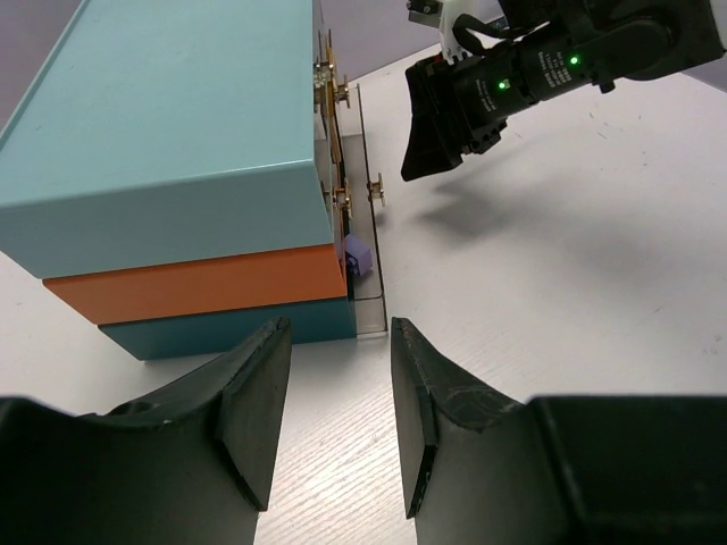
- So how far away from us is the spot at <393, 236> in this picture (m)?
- About 0.523 m.
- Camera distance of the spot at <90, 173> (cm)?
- About 28.0 cm.
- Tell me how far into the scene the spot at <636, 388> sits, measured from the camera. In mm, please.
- About 391 mm.
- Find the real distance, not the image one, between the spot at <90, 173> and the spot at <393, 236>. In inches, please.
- About 12.7 in.
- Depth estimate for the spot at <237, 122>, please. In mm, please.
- About 292 mm.
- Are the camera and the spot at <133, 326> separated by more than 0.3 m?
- Yes.
